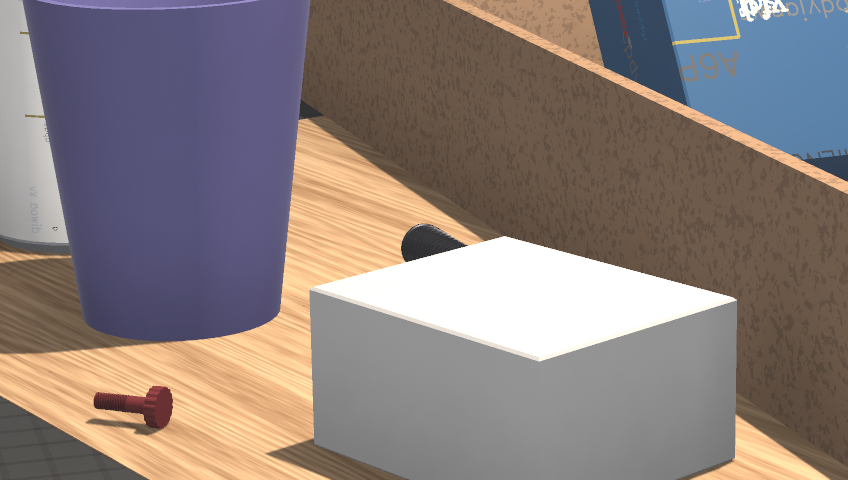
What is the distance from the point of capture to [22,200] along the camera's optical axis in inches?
36.73

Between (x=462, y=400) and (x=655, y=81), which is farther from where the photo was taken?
(x=655, y=81)

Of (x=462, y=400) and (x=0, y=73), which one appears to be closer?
(x=462, y=400)

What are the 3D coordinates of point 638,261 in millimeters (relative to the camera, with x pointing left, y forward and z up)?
(-67, 837, -7)

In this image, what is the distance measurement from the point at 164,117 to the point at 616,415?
19.4 centimetres

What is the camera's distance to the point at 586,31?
122.1cm

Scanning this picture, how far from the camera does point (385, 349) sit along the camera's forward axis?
2.328 feet

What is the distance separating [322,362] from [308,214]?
0.839 feet

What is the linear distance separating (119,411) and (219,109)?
101 millimetres

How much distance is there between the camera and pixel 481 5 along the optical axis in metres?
1.200

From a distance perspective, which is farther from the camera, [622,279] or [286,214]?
[286,214]

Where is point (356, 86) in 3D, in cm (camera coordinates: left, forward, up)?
(2.8, 109.3, 6.3)

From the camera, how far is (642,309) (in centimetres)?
70.3

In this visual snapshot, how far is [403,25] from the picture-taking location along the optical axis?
102.9 centimetres

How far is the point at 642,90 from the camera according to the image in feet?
2.715

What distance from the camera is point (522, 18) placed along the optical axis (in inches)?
47.59

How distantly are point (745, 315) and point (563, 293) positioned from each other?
0.243ft

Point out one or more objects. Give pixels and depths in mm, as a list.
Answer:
- box [523, 368]: 670 mm
